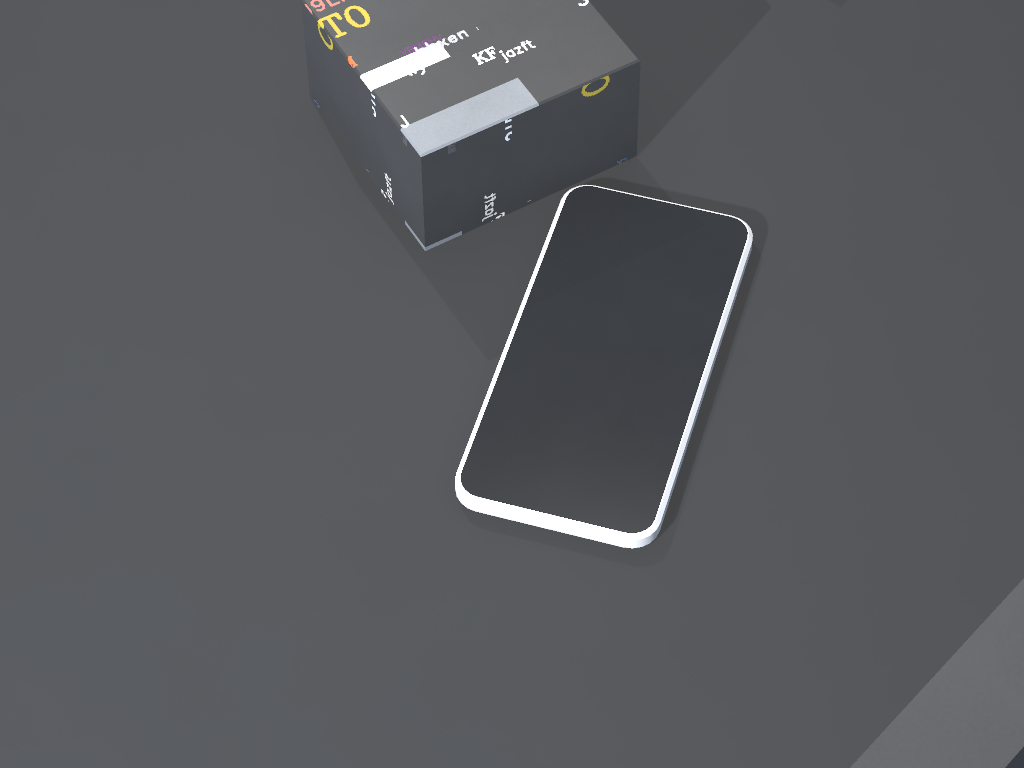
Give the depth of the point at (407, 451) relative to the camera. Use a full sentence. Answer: The camera sees the point at (407, 451) at a depth of 42.0 inches.
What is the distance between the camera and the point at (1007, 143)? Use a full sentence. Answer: From the lens, the point at (1007, 143) is about 45.6 inches away.
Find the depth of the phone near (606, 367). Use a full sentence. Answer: Seen from the camera, the phone near (606, 367) lies at a depth of 42.5 inches.
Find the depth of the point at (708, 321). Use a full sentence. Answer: The distance between the lens and the point at (708, 321) is 43.0 inches.
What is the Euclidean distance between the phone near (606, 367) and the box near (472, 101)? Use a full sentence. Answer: Measured in 3D, the distance from the phone near (606, 367) to the box near (472, 101) is 4.5 inches.
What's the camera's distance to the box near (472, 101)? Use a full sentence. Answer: The image puts the box near (472, 101) at a depth of 43.2 inches.
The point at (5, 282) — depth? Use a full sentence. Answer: The camera sees the point at (5, 282) at a depth of 44.0 inches.
